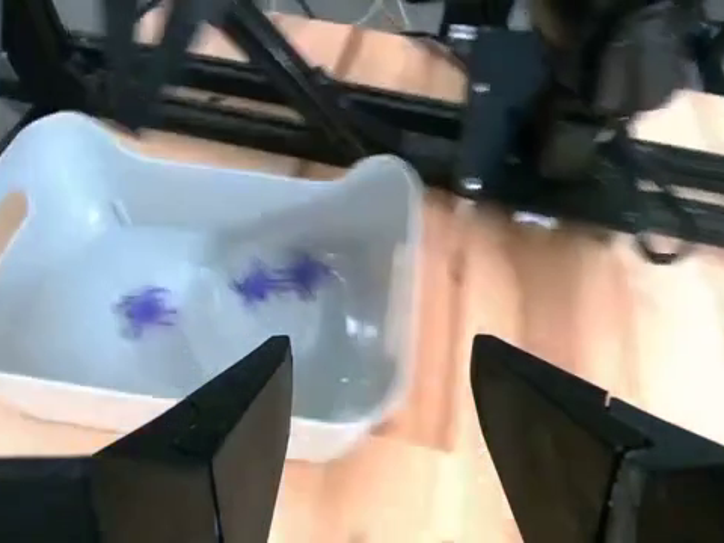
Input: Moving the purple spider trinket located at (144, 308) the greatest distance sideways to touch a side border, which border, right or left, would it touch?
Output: right
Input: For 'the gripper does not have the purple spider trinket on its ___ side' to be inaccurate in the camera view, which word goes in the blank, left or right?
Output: left
